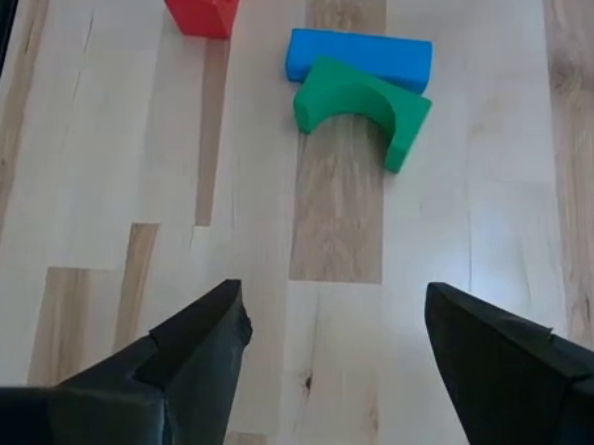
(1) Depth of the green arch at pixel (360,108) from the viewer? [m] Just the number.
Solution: 0.223
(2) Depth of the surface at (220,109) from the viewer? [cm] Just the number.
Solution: 24.1
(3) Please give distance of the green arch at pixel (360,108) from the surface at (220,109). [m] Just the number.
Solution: 0.079
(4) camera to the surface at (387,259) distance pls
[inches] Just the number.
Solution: 8.4
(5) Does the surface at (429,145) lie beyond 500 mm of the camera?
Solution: No.
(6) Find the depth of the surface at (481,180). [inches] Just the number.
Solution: 8.5
